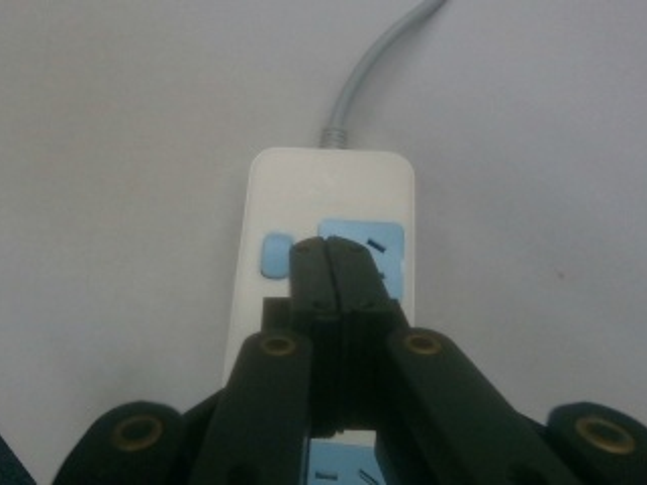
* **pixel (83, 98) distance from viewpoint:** 230 mm.
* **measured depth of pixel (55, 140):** 222 mm.
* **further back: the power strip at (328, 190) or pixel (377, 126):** Pixel (377, 126).
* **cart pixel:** No cart in view.
